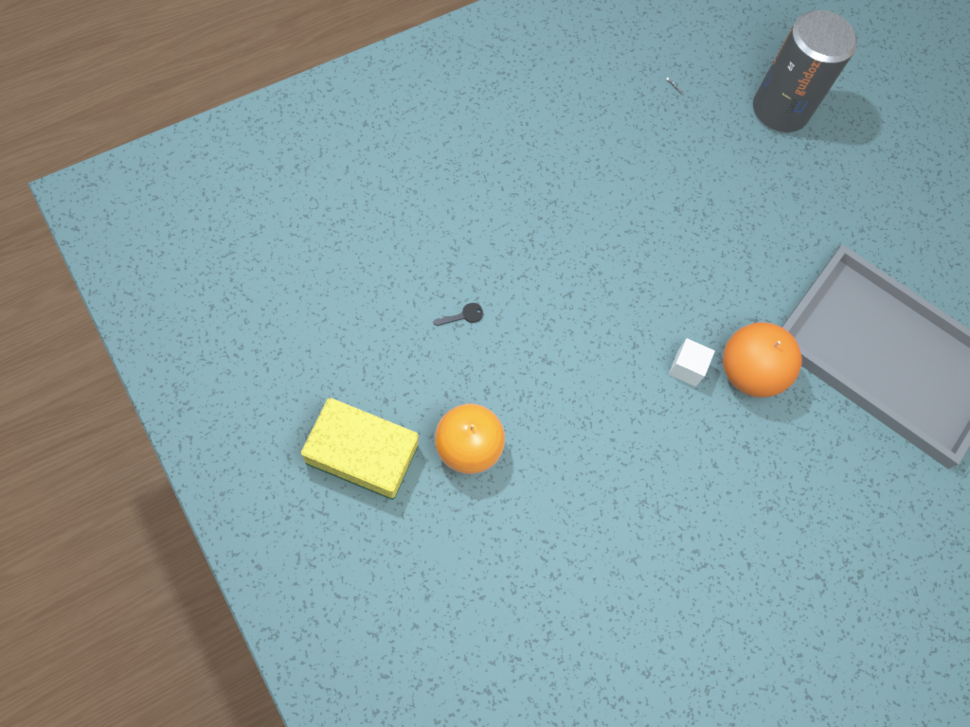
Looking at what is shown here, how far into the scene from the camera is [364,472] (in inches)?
30.26

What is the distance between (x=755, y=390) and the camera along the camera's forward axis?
82.1 cm

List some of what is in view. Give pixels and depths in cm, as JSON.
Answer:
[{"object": "sponge", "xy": [360, 448], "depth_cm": 77.7}, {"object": "can", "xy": [804, 70], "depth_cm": 88.8}]

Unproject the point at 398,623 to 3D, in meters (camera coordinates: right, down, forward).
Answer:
(-0.075, 0.224, 0.759)

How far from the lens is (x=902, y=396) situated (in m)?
0.869

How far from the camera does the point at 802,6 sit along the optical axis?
1051 mm

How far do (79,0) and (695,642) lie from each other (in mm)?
1982

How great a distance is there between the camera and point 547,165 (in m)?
0.942

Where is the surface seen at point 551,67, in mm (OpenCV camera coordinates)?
(75, -333, 991)

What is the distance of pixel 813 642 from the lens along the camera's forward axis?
778mm

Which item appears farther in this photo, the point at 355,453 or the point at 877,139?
the point at 877,139

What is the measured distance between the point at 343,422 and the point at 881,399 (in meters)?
0.522

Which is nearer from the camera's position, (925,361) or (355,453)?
(355,453)

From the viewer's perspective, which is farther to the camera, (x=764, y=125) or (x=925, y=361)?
(x=764, y=125)

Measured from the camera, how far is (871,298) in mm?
907

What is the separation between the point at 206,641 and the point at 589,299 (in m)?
1.027

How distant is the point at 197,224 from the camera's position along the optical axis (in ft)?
2.907

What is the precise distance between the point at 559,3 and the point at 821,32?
11.93 inches
